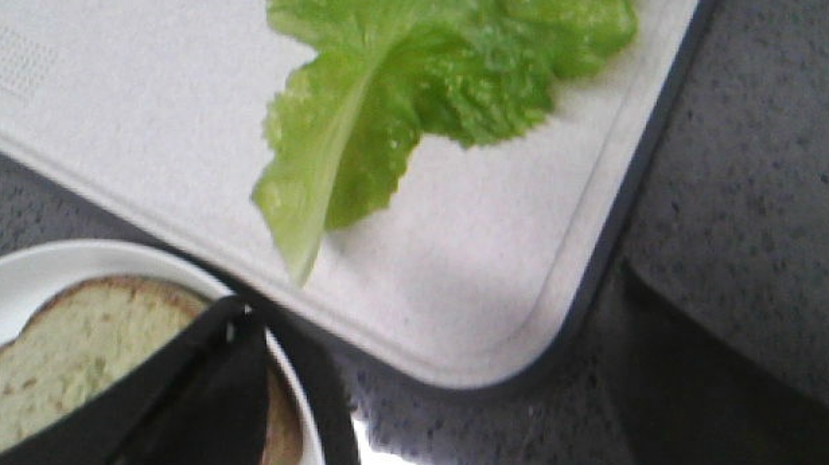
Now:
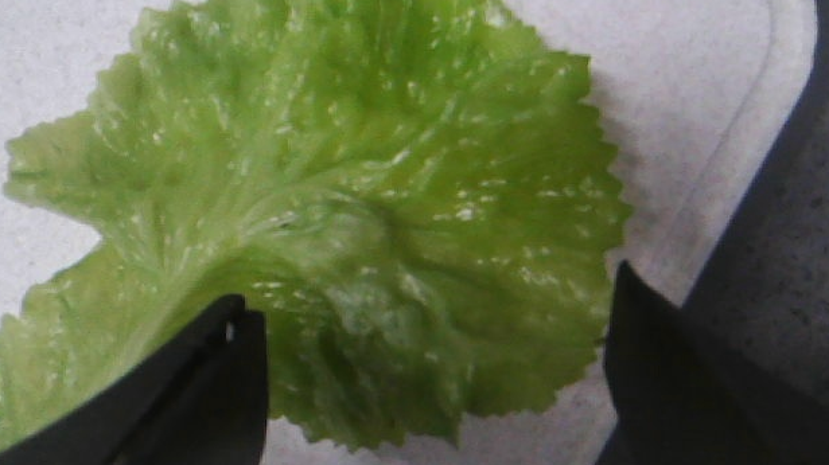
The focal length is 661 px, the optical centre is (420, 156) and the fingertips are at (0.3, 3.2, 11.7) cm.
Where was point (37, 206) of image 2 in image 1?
[281, 34]
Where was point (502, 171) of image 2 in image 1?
out of view
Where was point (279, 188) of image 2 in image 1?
out of view
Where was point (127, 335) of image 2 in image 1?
[349, 89]
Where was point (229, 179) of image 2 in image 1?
out of view
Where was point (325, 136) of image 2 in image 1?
out of view
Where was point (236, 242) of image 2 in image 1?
[405, 27]
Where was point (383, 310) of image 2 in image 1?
[498, 36]
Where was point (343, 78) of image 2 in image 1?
out of view
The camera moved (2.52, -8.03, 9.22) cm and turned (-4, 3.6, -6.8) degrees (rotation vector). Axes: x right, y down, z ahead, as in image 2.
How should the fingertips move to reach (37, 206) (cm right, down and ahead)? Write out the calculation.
In image 1: (281, 34)
Lens distortion: small
With the camera's turn undone = (281, 34) rotated by (4, -3.6, 6.8) degrees = (253, -35)
Disparity in y = -35 - 206 = -241 px
Pixels from centre = -35 - 156 = -191 px
Depth = (focal length * move down - pixels from centre * move ahead) / disparity = (661 * (-8.03) - (-191) * 9.22) / (-241) = (-5307.83 - (-1761.02)) / (-241) = -3546.81 / (-241) = 14.7 cm
Right of the camera = (x - centre x) * depth / focal length = (37 - 420) * 14.7 / 661 = -8.5 cm
Down from the camera = (y - centre y) * depth / focal length = (206 - 156) * 14.7 / 661 = 1.1 cm
From the fingertips = (right, down, depth) - fingertips = (-8.5, 1.1, 14.7) - (0.3, 3.2, 11.7) = (-8.8, -2.1, 3.0) cm
Between the fingers? no
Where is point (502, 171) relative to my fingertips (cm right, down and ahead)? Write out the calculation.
In image 1: out of view, so can't triangulate
Depth by eye ~ 13.1 cm
Right of the camera = (x - centre x) * depth / focal length = (502 - 420) * 13.1 / 661 = 1.6 cm
Down from the camera = (y - centre y) * depth / focal length = (171 - 156) * 13.1 / 661 = 0.3 cm
From the fingertips = (right, down, depth) - fingertips = (1.6, 0.3, 13.1) - (0.3, 3.2, 11.7) = (1.3, -2.9, 1.4) cm
Between the fingers? no
